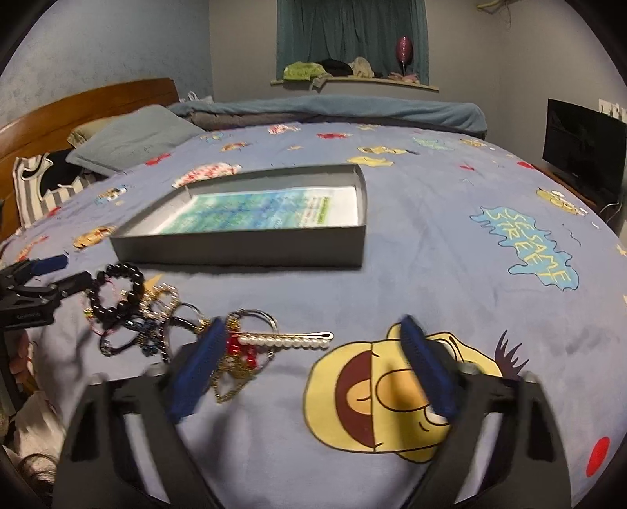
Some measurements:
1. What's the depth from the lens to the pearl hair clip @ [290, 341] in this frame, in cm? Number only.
14.4
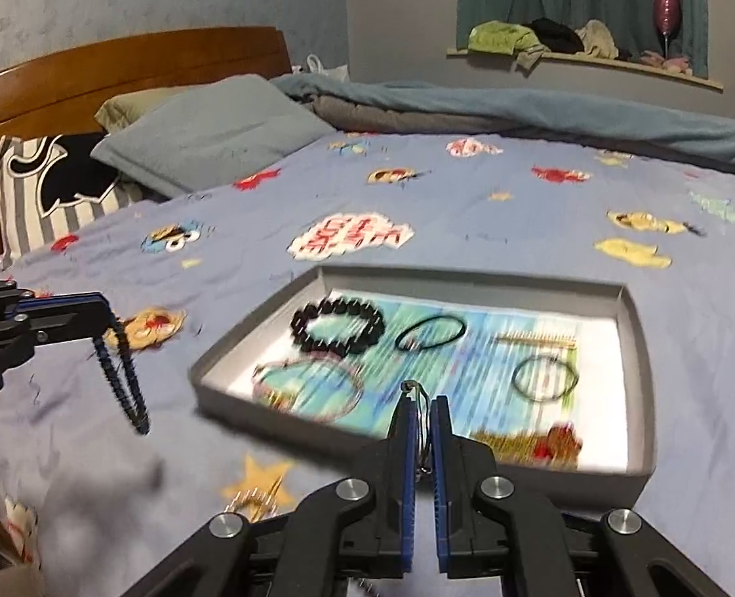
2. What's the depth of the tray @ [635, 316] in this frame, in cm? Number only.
24.1
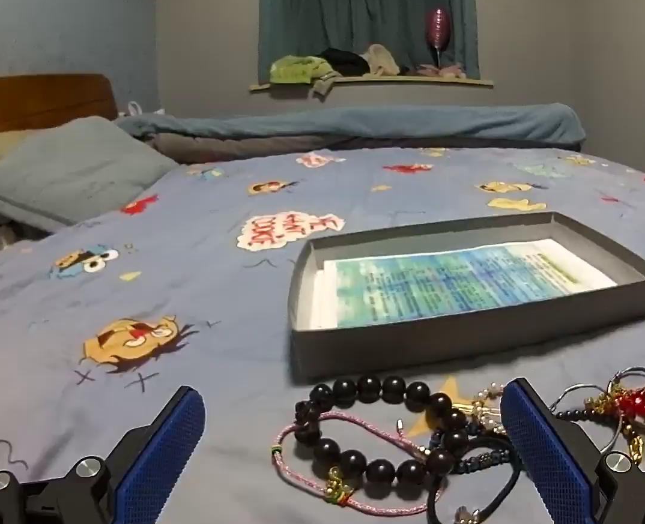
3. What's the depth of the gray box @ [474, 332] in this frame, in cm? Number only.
21.3
